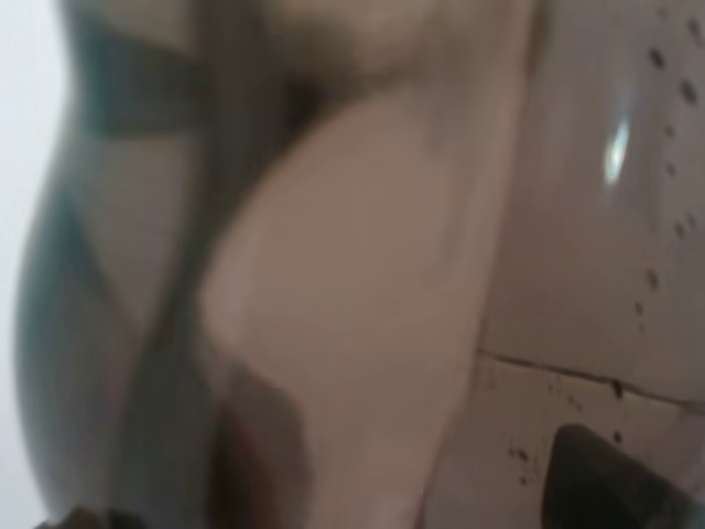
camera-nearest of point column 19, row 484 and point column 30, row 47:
point column 30, row 47
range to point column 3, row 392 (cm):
23.3
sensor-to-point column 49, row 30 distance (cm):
21.0
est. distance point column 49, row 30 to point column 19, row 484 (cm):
15.5
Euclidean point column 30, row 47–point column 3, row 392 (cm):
11.5
